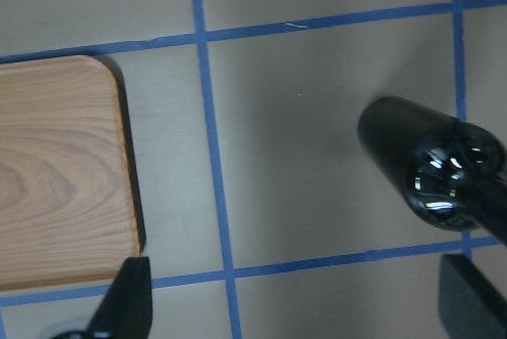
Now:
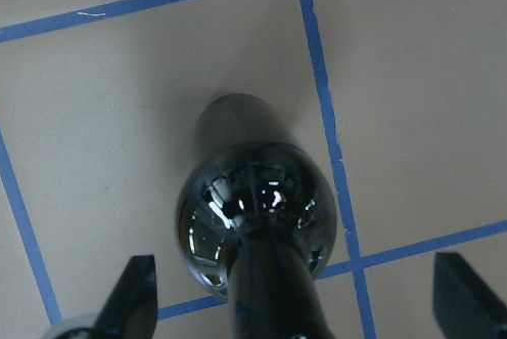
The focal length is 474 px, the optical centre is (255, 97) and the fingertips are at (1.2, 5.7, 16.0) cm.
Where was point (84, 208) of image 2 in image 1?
[263, 173]
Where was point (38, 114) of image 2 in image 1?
[244, 95]
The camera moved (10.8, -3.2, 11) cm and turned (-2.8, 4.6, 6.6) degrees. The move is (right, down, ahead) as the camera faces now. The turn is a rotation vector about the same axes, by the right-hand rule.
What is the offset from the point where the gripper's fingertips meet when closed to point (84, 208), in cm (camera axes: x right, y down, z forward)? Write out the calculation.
Same point in image 1: (263, 173)
Lens distortion: small
Without the rotation = (263, 173) rotated by (2.8, -4.6, -6.6) degrees = (232, 150)
Parallax in x = 232 - 84 = 148 px
Pixels from centre = 232 - 255 = -23 px
Depth = (focal length * move right - pixels from centre * move ahead) / parallax = (474 * 10.8 - (-23) * 11) / 148 = (5119.2 - (-253)) / 148 = 5372.2 / 148 = 36.3 cm
Right of the camera = (x - centre x) * depth / focal length = (84 - 255) * 36.3 / 474 = -13.1 cm
Down from the camera = (y - centre y) * depth / focal length = (208 - 97) * 36.3 / 474 = 8.5 cm
From the fingertips = (right, down, depth) - fingertips = (-13.1, 8.5, 36.3) - (1.2, 5.7, 16.0) = (-14.3, 2.8, 20.3) cm
Is that point where the fingertips would close? no
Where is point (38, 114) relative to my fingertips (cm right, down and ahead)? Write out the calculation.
Same point in image 1: (244, 95)
Lens distortion: small
Without the rotation = (244, 95) rotated by (2.8, -4.6, -6.6) degrees = (204, 75)
Parallax in x = 204 - 38 = 166 px
Pixels from centre = 204 - 255 = -51 px
Depth = (focal length * move right - pixels from centre * move ahead) / parallax = (474 * 10.8 - (-51) * 11) / 166 = (5119.2 - (-561)) / 166 = 5680.2 / 166 = 34.2 cm
Right of the camera = (x - centre x) * depth / focal length = (38 - 255) * 34.2 / 474 = -15.7 cm
Down from the camera = (y - centre y) * depth / focal length = (114 - 97) * 34.2 / 474 = 1.2 cm
From the fingertips = (right, down, depth) - fingertips = (-15.7, 1.2, 34.2) - (1.2, 5.7, 16.0) = (-16.9, -4.5, 18.2) cm
Is that point where the fingertips would close? no
